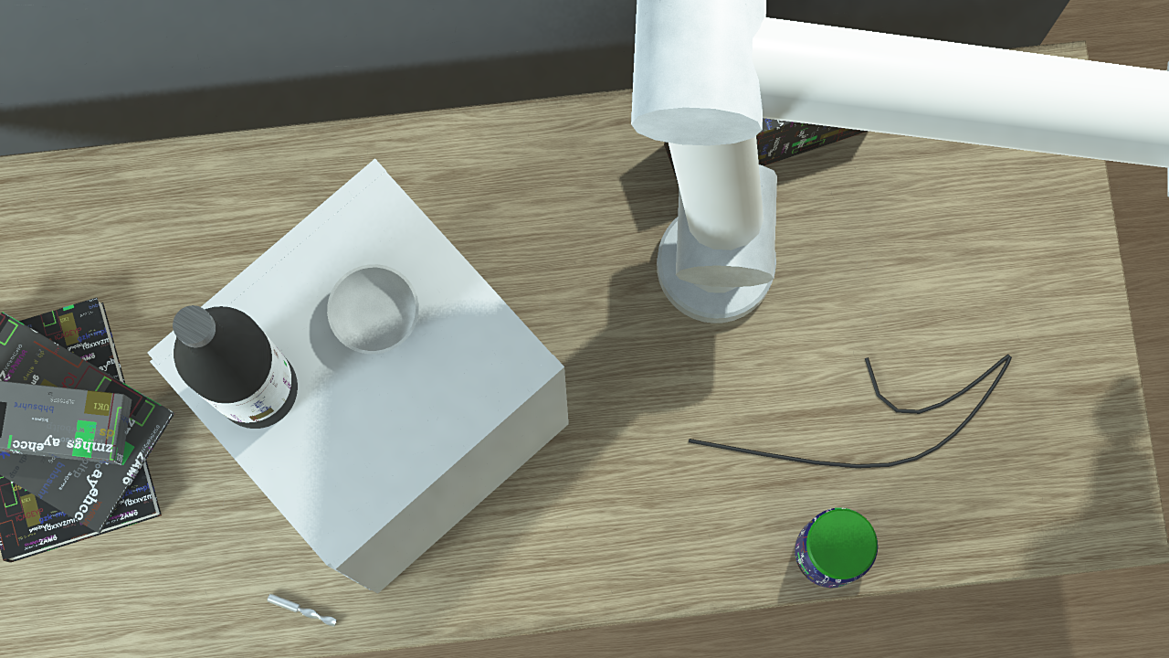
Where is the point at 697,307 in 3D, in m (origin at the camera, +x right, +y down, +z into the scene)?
(0.123, -0.023, 2.180)

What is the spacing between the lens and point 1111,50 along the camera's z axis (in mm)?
2952

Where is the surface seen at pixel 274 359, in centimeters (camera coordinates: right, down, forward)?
(-26.3, 2.6, 169.6)

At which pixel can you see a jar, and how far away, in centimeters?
(836,547), 205.8 centimeters

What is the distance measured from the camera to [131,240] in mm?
2232

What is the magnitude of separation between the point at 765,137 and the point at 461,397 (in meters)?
0.503

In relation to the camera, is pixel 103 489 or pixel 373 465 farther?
pixel 103 489

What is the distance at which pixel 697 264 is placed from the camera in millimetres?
1990

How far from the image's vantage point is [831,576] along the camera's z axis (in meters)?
2.054

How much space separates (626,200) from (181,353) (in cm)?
74.1

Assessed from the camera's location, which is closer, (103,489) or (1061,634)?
(103,489)

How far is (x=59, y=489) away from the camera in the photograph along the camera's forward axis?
2137 mm

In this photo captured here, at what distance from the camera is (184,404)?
2197 mm

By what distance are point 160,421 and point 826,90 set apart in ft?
3.096

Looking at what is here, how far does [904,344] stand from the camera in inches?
86.90

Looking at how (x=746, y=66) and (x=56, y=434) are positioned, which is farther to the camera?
(x=56, y=434)

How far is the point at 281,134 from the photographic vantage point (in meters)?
2.255

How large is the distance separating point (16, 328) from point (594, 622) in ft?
2.308
